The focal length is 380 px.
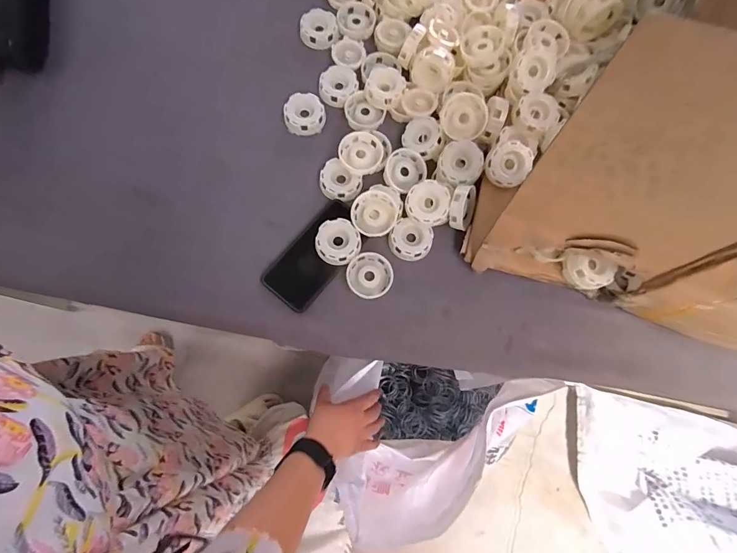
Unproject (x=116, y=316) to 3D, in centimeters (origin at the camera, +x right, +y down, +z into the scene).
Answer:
(-74.0, 11.9, 111.0)

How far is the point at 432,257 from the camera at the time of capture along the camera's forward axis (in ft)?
1.736

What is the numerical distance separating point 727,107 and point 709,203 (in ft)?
0.322

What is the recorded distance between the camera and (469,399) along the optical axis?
2.269ft

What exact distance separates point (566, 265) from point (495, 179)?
14.7cm

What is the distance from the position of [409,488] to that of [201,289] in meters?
0.401

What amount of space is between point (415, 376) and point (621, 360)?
1.123 feet

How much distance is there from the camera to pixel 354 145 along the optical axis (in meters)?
0.543

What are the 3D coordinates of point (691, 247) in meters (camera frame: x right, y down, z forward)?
(0.303, -0.027, 0.354)

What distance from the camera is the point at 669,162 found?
11.16 inches

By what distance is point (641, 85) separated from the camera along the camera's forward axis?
0.788 ft

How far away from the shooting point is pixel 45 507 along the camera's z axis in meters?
0.210

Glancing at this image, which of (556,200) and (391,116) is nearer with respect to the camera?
(556,200)

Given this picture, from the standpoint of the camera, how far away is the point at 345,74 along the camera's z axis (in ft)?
1.879

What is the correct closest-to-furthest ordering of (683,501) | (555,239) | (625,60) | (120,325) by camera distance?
(625,60), (555,239), (683,501), (120,325)

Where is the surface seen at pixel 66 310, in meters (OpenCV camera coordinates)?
(-0.849, 0.094, 1.063)

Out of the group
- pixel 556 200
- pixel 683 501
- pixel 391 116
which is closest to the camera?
pixel 556 200

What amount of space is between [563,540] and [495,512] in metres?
0.179

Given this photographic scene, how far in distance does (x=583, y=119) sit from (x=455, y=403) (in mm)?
550

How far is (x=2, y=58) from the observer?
1.816 feet

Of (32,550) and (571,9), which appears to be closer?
(32,550)

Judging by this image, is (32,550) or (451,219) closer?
(32,550)

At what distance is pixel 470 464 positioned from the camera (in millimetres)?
511
